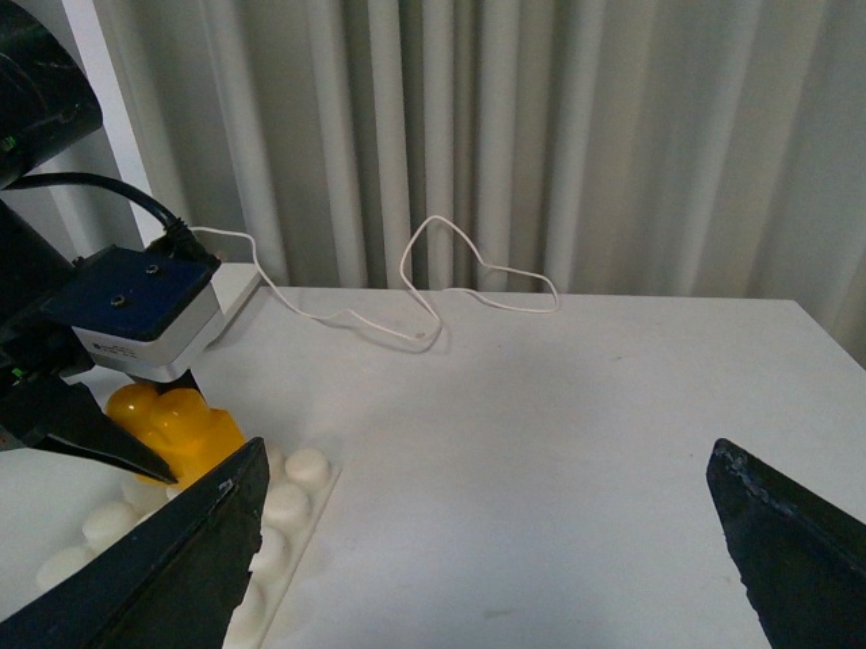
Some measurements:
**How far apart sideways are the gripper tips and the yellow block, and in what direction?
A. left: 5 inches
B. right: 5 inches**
A

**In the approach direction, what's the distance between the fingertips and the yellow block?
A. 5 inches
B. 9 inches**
A

